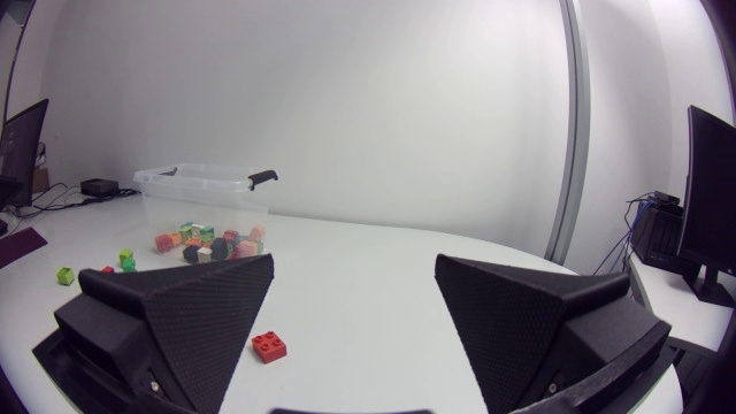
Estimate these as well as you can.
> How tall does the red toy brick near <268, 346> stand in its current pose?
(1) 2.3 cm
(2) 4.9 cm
1
